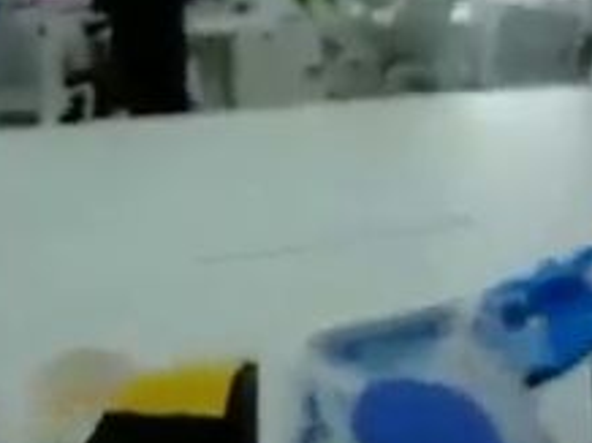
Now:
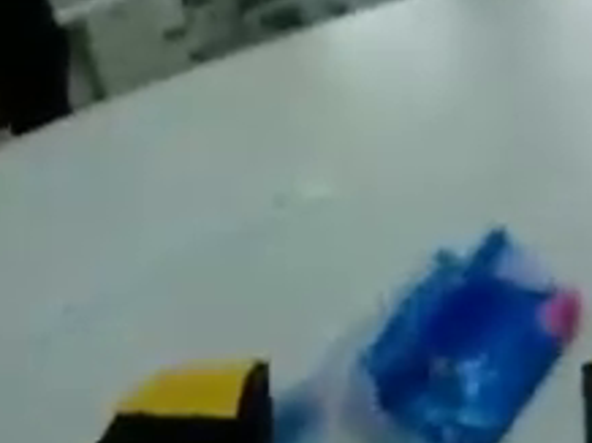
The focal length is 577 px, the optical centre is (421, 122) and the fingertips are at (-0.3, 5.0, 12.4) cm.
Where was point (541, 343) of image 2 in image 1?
out of view
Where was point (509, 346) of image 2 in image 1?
[582, 319]
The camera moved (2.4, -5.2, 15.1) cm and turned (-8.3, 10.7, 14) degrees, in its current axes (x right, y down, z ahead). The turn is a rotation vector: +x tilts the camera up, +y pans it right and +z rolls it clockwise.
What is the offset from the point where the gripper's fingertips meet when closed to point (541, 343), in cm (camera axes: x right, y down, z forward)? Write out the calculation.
In image 1: out of view, so can't triangulate
Estimated depth ≈ 27.2 cm
Right of the camera ≈ 6.1 cm
Down from the camera ≈ 11.2 cm
Offset = (right, down, depth) - fingertips = (6.1, 11.2, 27.2) - (-0.3, 5.0, 12.4) = (6.4, 6.2, 14.8) cm
Between the fingers? no
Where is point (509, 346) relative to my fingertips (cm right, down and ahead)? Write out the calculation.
In image 1: (582, 319)
Lens distortion: large, but it mostly cancels out here
Corrected for the turn = (582, 319) rotated by (8.3, -10.7, -14) degrees = (498, 196)
Shift in y = 196 - 346 = -150 px
Pixels from centre = 196 - 122 = 74 px
Depth = (focal length * move down - pixels from centre * move ahead) / shift = (577 * (-5.2) - 74 * 15.1) / (-150) = (-3000.4 - 1117.4) / (-150) = -4117.8 / (-150) = 27.5 cm
Right of the camera ≈ 4.5 cm
Down from the camera ≈ 11.4 cm
Offset = (right, down, depth) - fingertips = (4.5, 11.4, 27.5) - (-0.3, 5.0, 12.4) = (4.8, 6.4, 15.1) cm
Between the fingers? no
